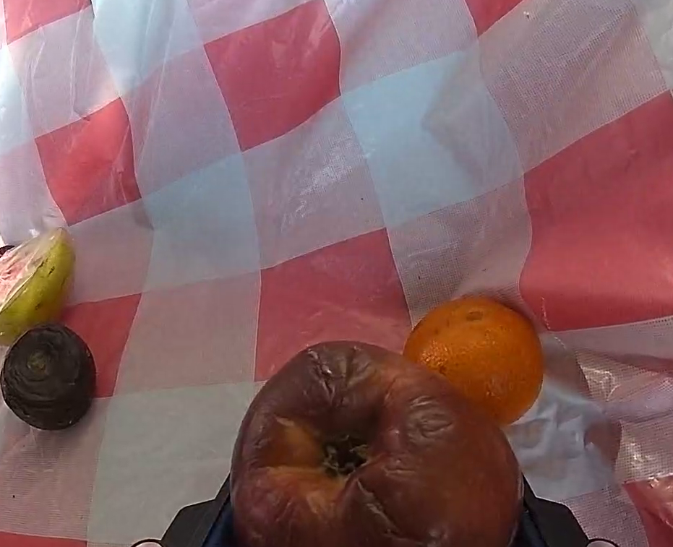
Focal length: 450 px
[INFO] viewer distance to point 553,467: 11 centimetres
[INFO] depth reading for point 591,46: 9 centimetres
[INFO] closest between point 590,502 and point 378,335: point 590,502
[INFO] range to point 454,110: 14 centimetres
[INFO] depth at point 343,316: 16 centimetres
